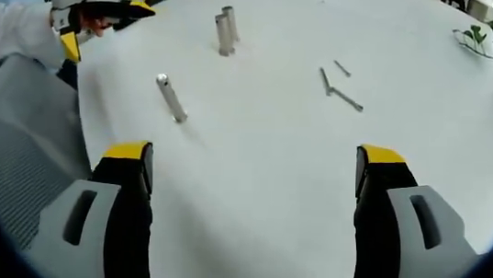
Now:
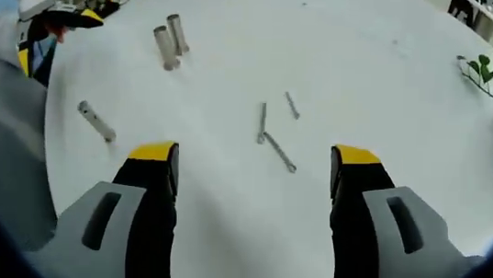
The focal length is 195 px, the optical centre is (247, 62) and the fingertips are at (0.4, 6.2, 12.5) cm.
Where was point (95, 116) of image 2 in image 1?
[173, 91]
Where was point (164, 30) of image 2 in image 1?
[224, 18]
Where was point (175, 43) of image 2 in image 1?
[230, 33]
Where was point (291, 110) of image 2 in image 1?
[343, 71]
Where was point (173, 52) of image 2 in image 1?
[229, 41]
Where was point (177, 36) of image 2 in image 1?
[231, 27]
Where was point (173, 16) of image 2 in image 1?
[227, 7]
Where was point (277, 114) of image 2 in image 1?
[334, 74]
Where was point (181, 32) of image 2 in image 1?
[234, 24]
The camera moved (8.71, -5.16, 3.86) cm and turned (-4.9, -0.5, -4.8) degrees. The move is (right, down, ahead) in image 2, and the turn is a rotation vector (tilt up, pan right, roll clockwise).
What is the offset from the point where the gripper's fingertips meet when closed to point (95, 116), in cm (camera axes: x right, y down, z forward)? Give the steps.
In image 1: (173, 91)
Lens distortion: too large to triangulate
Depth ≈ 15.9 cm
Right of the camera ≈ -16.6 cm
Down from the camera ≈ 5.9 cm
From the fingertips = (right, down, depth) - fingertips = (-16.6, 5.9, 15.9) - (0.4, 6.2, 12.5) = (-17.0, -0.3, 3.4) cm
Between the fingers? no
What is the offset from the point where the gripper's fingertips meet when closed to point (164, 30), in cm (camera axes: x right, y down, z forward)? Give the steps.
In image 1: (224, 18)
Lens distortion: too large to triangulate
Depth ≈ 24.1 cm
Right of the camera ≈ -11.0 cm
Down from the camera ≈ -4.2 cm
From the fingertips = (right, down, depth) - fingertips = (-11.0, -4.2, 24.1) - (0.4, 6.2, 12.5) = (-11.4, -10.4, 11.6) cm
Between the fingers? no
